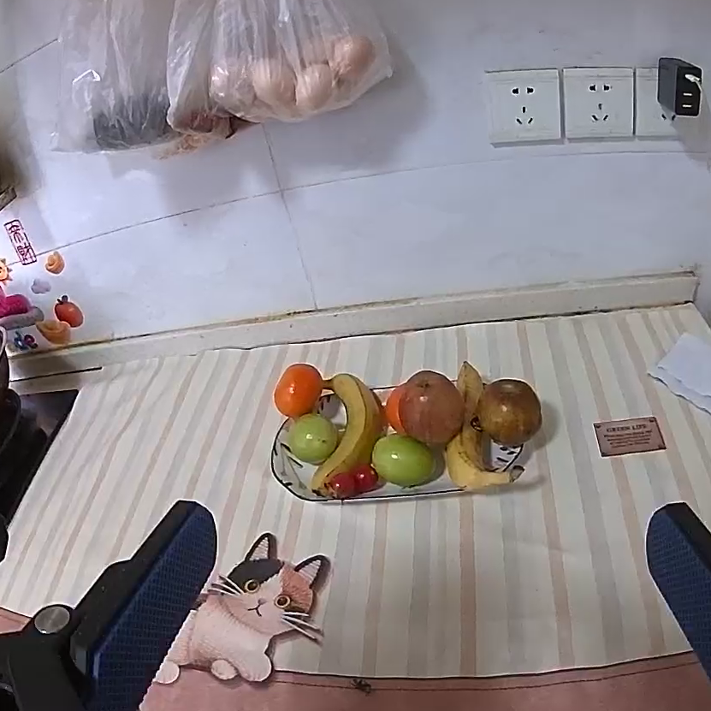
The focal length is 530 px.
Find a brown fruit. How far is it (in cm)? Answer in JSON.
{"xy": [511, 410], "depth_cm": 50.1}
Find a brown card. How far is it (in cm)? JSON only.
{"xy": [620, 437], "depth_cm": 55.0}
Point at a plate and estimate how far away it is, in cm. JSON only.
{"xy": [287, 468], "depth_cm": 55.6}
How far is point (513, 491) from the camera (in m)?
0.519
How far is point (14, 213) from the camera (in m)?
0.616
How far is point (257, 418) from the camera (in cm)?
65.4
